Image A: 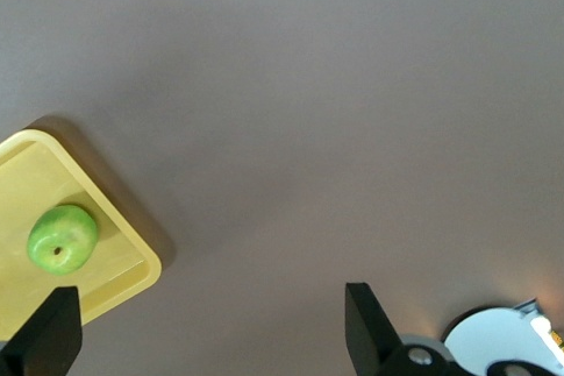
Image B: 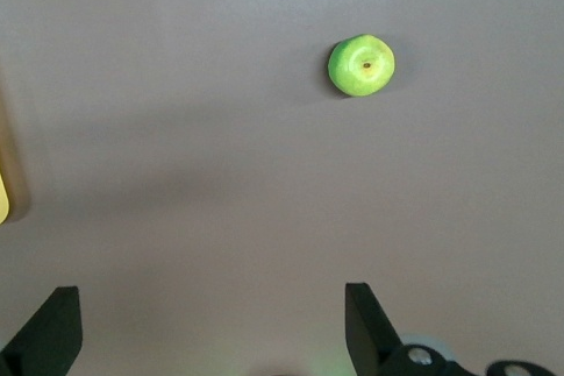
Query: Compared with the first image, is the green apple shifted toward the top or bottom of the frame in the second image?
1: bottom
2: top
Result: 2
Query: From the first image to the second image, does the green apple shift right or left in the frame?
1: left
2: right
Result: 2
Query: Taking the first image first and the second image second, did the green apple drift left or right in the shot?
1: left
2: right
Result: 2
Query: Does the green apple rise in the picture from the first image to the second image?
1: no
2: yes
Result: 2
